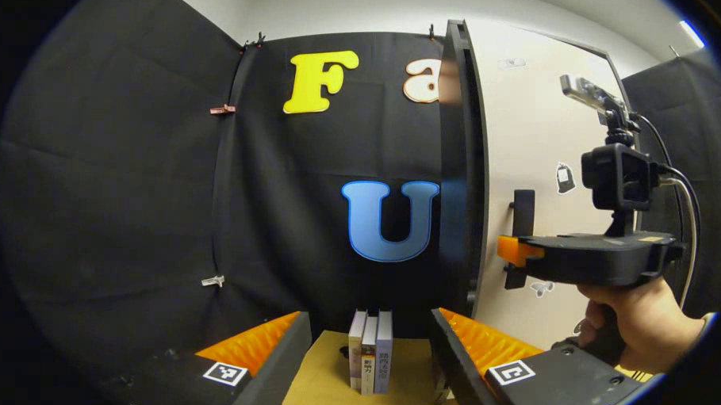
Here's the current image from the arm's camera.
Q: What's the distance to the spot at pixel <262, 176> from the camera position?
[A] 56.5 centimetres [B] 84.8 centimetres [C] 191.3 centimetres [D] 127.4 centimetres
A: B
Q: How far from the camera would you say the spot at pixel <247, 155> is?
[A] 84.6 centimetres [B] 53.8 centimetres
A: A
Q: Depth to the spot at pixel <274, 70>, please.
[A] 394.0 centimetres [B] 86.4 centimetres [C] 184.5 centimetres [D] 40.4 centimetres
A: B
